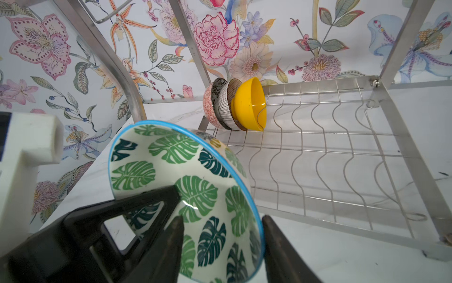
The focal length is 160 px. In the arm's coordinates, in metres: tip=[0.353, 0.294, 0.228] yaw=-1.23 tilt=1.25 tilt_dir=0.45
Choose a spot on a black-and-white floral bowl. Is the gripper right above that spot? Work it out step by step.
Black-and-white floral bowl: pixel (216, 93)
Spot straight below the gripper: (236, 242)
Error right in the image ≈ -0.038 m
Error up in the image ≈ 0.273 m
Image right, in the arm's axes = (cos(yaw), sin(yaw)) = (cos(-1.23), sin(-1.23)) = (0.334, -0.942)
Image up, in the arm's axes = (-sin(yaw), cos(yaw)) = (0.942, 0.334)
Move = error right × image right + error up × image up = -0.038 × (0.334, -0.942) + 0.273 × (0.942, 0.334) = (0.244, 0.127) m
Target = tip + move = (0.353, 0.294) + (0.244, 0.127) = (0.597, 0.421) m
Length of the move = √(0.244² + 0.127²) = 0.275 m
Lined up (within 0.02 m)? 0.275 ≥ 0.02, so no
